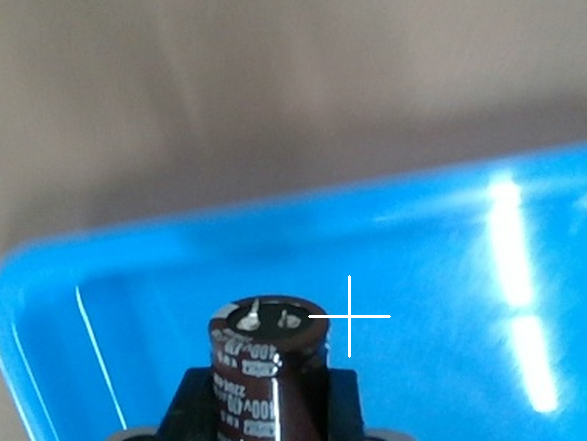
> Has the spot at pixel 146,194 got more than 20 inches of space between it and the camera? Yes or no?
No.
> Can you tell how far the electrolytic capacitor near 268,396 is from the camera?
5.2 inches.
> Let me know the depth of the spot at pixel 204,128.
8.8 inches.
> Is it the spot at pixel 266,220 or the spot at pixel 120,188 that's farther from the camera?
The spot at pixel 120,188.
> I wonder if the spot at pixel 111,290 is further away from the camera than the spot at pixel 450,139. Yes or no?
Yes.
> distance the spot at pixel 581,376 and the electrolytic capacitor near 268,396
6.2 inches.
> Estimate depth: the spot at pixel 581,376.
9.2 inches.
